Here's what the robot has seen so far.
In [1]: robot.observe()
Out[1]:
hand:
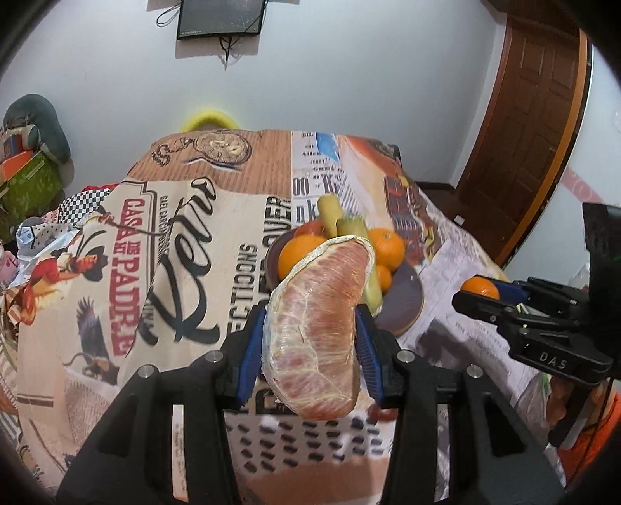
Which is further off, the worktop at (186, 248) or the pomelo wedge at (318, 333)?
worktop

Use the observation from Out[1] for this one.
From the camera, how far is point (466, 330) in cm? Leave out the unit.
25.3

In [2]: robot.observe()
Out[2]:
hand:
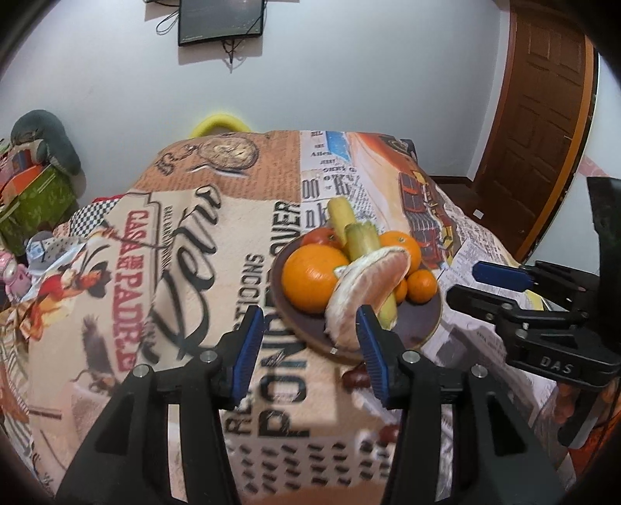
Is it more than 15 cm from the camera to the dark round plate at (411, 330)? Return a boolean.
true

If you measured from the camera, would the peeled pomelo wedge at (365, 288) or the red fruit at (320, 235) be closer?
peeled pomelo wedge

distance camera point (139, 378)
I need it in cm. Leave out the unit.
5.6

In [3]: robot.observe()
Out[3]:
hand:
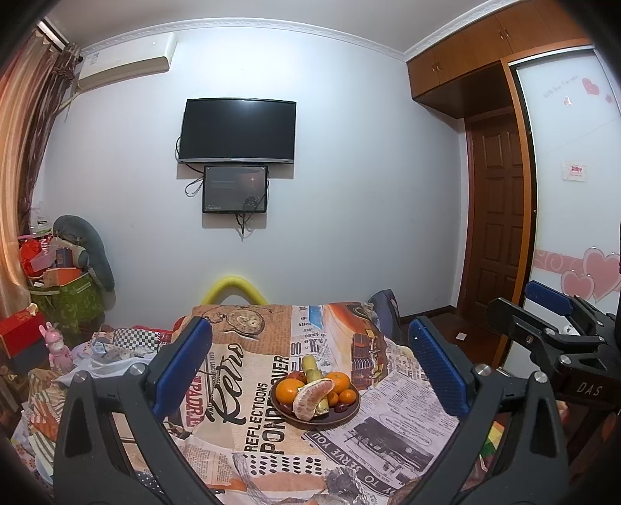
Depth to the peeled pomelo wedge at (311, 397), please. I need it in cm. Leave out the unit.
39.2

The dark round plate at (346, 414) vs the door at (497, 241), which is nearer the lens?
dark round plate

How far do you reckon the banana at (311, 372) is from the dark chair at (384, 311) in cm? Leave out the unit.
127.4

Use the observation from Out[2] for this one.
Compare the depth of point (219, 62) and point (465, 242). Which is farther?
point (219, 62)

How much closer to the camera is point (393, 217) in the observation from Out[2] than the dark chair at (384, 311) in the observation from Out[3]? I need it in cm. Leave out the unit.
124.7

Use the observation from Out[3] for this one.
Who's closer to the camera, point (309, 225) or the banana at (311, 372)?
banana at (311, 372)

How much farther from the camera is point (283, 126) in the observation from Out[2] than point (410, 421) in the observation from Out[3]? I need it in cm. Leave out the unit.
80.6

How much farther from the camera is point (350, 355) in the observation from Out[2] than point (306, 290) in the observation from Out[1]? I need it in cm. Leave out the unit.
7.1

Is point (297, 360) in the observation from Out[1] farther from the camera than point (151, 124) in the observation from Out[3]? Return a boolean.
false

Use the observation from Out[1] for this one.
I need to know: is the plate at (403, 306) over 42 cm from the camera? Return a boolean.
false

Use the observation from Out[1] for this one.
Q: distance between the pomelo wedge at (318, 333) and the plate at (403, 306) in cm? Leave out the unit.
18.9

